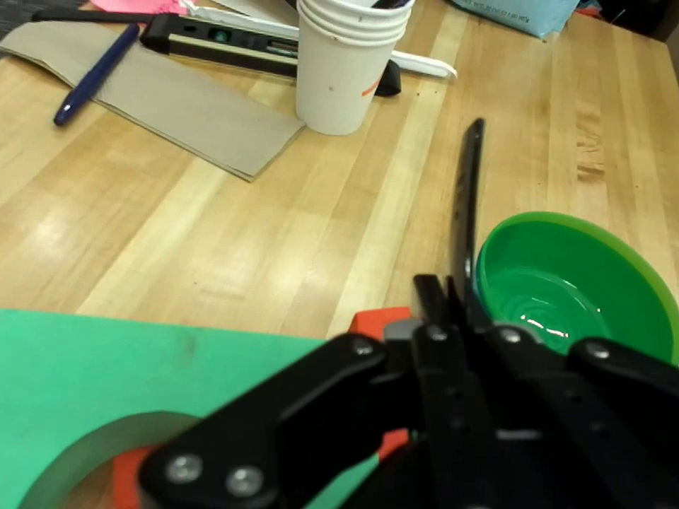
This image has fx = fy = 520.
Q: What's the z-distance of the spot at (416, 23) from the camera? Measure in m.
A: About 0.587 meters.
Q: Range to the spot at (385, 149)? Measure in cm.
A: About 43.9 centimeters.
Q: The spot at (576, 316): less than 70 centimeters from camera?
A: Yes.
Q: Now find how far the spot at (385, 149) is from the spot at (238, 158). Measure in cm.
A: About 12.5 centimeters.
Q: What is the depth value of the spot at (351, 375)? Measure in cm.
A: About 10.8 centimeters.
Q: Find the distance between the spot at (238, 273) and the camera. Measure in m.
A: About 0.336 meters.
